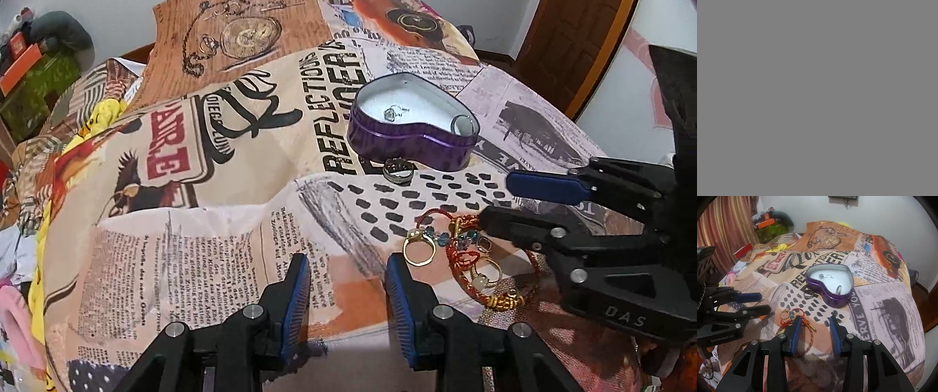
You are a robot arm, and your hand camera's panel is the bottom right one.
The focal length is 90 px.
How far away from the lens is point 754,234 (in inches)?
47.50

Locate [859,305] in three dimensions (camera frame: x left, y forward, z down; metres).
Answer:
(-0.088, 0.167, 0.019)

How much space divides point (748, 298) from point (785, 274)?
13.5 cm

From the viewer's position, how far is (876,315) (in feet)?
0.49

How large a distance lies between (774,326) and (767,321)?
1.8 cm

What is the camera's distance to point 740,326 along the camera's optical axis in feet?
0.25

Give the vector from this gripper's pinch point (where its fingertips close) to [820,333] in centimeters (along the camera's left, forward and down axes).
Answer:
(-0.8, 0.2, 1.9)

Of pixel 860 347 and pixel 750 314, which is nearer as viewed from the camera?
pixel 860 347

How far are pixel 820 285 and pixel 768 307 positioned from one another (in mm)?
99

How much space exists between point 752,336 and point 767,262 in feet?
0.89

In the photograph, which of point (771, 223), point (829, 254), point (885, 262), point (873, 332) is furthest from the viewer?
point (771, 223)

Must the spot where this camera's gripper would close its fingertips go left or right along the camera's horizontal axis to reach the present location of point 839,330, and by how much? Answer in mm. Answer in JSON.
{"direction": "right", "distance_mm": 25}

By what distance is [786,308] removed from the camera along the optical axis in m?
0.17

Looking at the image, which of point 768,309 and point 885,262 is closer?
point 768,309

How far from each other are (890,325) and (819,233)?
2.014 ft

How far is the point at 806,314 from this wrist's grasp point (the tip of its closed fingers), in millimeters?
30

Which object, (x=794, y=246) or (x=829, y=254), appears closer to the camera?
(x=829, y=254)

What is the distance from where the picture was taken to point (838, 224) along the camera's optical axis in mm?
588

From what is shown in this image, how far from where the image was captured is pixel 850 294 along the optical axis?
0.16 metres

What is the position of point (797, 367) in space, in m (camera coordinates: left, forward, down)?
(0.021, 0.086, 0.087)

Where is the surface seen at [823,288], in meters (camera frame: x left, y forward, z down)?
(-0.016, 0.164, -0.012)

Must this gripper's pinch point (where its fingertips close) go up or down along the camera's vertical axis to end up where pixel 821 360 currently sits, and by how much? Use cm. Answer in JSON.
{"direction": "down", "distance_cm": 4.5}

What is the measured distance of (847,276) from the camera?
186 millimetres

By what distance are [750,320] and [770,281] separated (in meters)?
0.13

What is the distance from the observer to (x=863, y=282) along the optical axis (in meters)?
0.21

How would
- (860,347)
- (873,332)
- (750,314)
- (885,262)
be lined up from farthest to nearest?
(885,262) → (873,332) → (750,314) → (860,347)

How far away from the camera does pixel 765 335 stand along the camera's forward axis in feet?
0.40
